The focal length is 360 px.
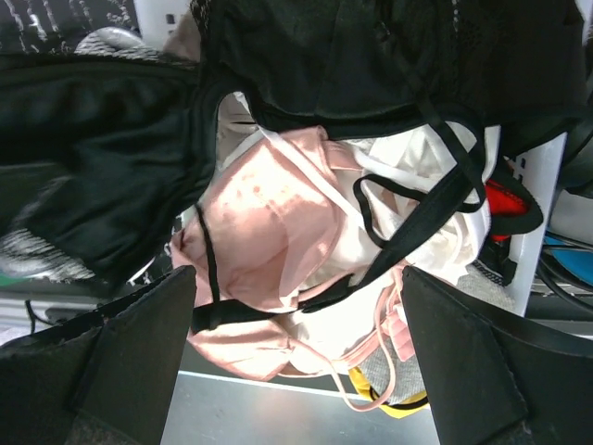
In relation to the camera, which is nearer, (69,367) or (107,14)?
(69,367)

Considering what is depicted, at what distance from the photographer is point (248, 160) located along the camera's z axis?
0.828 feet

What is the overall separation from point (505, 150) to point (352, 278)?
0.111 m

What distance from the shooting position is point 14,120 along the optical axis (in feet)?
0.626

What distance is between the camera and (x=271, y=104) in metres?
0.227

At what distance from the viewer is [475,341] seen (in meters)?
0.086

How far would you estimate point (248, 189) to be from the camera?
0.865ft

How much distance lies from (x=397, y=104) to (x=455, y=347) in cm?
13.0

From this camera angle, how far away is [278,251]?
0.844ft

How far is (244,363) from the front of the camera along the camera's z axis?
0.274 metres

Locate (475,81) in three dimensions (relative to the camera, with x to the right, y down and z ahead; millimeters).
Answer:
(82, -68, 168)

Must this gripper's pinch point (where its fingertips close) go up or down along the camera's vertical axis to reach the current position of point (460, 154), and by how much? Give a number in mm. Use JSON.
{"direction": "up", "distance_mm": 56}

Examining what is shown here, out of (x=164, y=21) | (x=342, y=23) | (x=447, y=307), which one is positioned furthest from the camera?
(x=164, y=21)

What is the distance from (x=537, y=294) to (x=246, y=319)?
0.266m

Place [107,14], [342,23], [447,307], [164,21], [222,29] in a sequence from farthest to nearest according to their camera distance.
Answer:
[107,14], [164,21], [222,29], [342,23], [447,307]

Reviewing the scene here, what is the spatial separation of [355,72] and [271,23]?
0.062 m

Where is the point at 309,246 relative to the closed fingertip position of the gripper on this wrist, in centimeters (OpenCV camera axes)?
(0.8, -0.7, 7.5)

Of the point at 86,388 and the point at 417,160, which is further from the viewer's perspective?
the point at 417,160

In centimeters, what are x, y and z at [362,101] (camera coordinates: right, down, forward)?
(3.4, -6.8, 19.7)

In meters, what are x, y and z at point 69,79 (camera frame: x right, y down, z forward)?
(-0.128, -0.081, 0.198)

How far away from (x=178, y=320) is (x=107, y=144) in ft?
0.487

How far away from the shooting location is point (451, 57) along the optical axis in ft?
0.554

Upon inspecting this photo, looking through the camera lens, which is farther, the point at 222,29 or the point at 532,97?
the point at 222,29

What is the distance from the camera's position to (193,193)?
0.263m

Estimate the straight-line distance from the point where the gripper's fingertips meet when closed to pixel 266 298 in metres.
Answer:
0.093

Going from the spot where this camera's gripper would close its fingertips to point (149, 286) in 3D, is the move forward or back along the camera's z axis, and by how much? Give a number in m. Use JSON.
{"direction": "back", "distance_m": 0.031}

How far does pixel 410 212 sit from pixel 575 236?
14.0 cm
